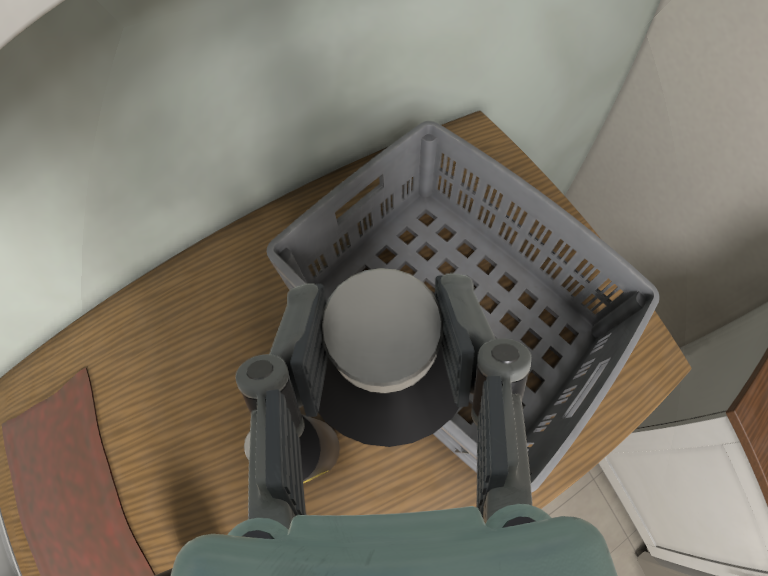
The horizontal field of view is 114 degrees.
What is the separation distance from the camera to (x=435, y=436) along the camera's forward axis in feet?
1.66

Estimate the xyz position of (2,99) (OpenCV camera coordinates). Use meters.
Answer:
(-0.434, -0.215, 0.244)

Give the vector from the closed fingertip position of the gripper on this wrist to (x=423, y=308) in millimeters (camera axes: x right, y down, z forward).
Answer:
(14, -7, -5)

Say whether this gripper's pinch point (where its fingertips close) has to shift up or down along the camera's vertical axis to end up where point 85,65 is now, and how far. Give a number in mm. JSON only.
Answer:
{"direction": "up", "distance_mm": 267}

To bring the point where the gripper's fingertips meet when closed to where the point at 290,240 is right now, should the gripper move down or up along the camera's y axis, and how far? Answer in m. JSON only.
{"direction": "up", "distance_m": 0.072}

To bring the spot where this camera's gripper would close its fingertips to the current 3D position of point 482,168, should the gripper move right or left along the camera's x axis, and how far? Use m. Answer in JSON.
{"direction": "right", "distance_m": 0.135}

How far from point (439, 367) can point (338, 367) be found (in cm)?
5.2

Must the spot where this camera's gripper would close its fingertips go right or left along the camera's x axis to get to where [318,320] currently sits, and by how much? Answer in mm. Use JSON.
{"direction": "left", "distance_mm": 21}

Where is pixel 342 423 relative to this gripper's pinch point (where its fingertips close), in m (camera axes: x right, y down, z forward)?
(-0.018, 0.047, 0.030)

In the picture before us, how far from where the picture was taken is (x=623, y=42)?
755 mm

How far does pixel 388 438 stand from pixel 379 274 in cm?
7.7

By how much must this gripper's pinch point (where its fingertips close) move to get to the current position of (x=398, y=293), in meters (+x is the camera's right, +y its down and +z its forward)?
(0.006, -0.012, -0.003)

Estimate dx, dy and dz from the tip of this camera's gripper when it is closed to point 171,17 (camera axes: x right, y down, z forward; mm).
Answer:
(-240, -320, 178)

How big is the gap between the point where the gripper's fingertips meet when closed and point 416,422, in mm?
53

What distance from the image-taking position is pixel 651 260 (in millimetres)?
1215

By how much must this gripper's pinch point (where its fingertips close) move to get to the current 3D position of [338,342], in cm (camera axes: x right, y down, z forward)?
(-1.5, 0.4, -0.9)

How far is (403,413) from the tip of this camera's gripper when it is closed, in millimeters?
44

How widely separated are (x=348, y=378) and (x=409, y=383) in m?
0.02

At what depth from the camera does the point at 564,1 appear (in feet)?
1.84

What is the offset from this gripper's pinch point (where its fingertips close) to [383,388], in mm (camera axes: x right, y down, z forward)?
(0, 19, -10)
